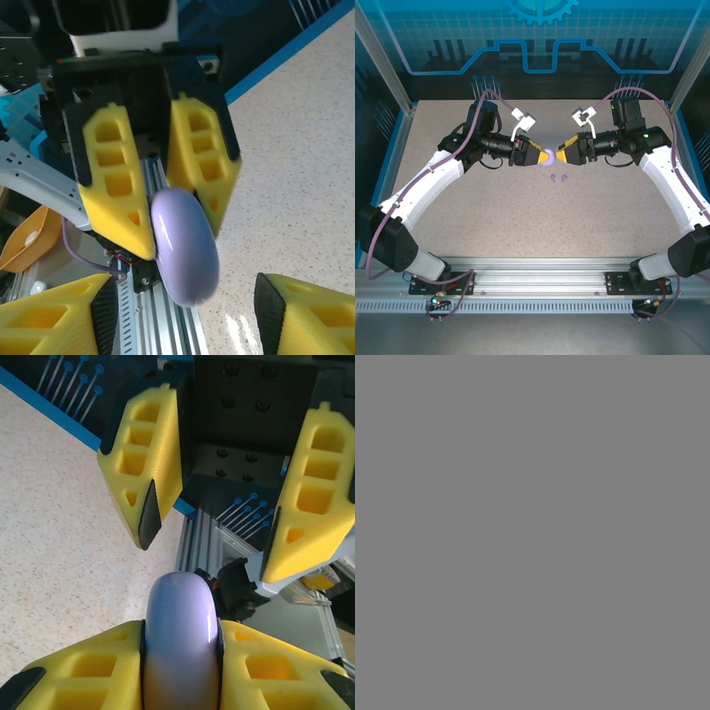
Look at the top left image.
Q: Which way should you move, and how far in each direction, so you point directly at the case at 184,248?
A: Go 0 millimeters to the left and 7 millimeters up.
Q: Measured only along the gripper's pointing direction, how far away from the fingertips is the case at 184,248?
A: Approximately 11 millimeters.
